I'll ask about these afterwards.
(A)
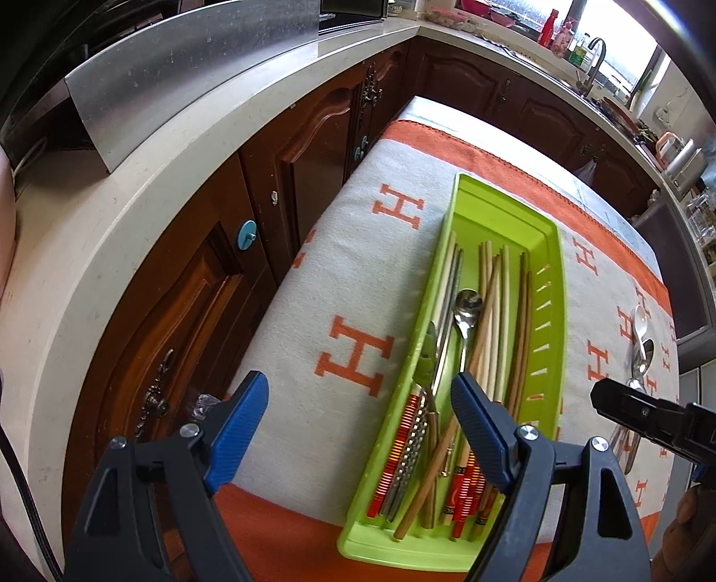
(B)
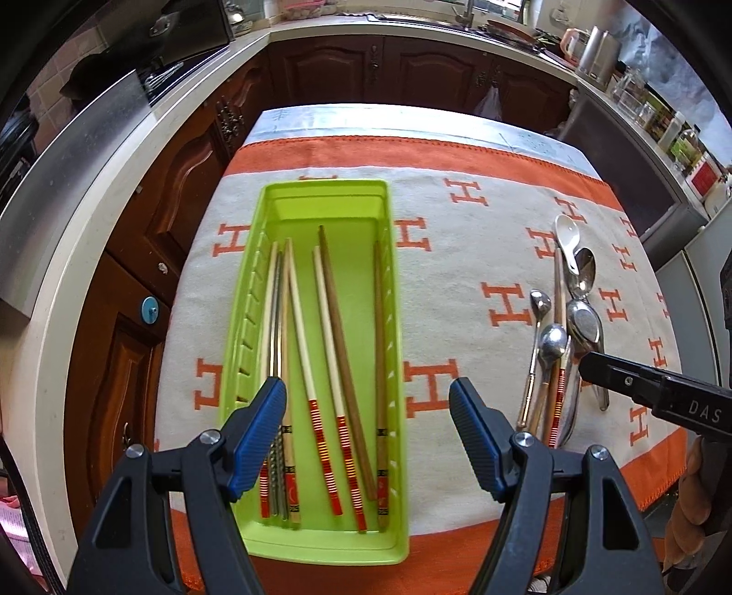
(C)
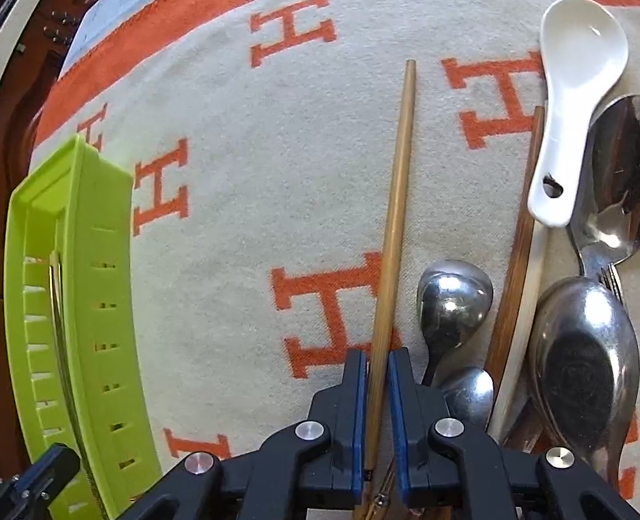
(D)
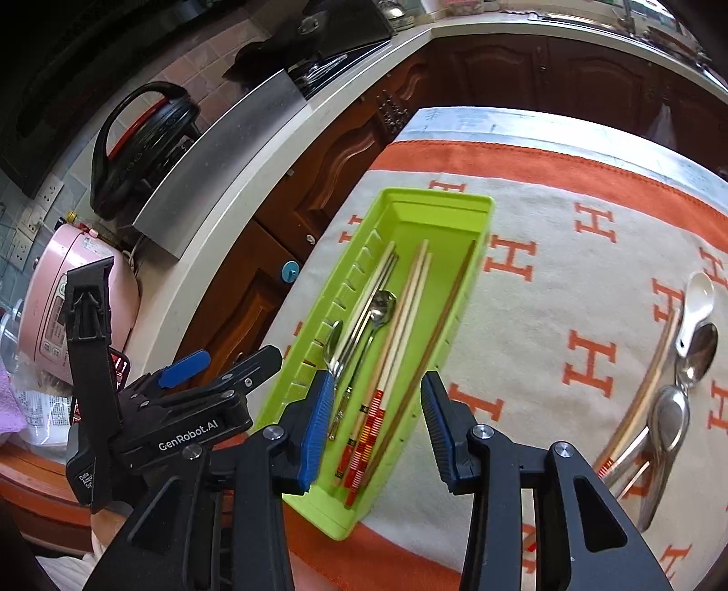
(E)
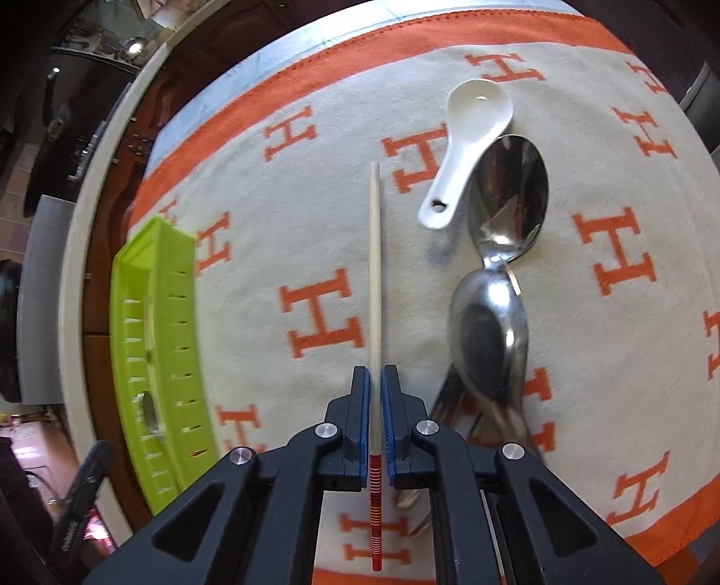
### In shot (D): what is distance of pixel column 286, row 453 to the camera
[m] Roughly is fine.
It's 0.07 m away.

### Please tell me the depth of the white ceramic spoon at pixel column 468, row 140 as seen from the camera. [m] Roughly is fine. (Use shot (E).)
Depth: 0.13 m.

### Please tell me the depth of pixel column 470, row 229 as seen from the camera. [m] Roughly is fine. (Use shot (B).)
0.28 m from the camera.

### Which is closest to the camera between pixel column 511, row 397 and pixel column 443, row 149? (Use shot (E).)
The nearer one is pixel column 511, row 397.

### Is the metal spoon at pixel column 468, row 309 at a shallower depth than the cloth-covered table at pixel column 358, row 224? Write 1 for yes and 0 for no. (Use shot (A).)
1

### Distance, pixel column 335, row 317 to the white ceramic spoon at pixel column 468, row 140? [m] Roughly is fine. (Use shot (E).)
~0.13 m

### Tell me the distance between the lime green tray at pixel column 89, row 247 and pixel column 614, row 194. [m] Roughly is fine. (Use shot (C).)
roughly 0.22 m

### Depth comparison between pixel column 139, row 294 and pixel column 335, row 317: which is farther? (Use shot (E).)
My answer is pixel column 139, row 294.

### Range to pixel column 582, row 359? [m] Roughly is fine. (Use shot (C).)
Roughly 0.08 m from the viewpoint.

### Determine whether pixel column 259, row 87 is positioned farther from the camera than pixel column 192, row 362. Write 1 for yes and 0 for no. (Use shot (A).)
0

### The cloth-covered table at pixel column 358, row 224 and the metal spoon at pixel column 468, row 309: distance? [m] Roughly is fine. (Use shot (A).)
Estimated: 0.12 m.

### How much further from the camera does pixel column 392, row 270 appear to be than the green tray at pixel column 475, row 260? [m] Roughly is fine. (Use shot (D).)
Pixel column 392, row 270 is 0.08 m farther back.

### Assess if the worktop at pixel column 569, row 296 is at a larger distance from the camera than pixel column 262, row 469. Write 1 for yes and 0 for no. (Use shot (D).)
1

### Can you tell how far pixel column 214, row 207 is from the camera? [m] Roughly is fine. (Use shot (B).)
Depth: 0.29 m.

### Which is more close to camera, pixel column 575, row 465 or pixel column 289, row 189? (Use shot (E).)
Pixel column 575, row 465 is closer to the camera.

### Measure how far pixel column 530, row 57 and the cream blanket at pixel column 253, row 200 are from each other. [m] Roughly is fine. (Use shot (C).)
Around 0.14 m, point to point.

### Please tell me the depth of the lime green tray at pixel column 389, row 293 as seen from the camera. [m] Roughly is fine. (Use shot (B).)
Roughly 0.21 m.

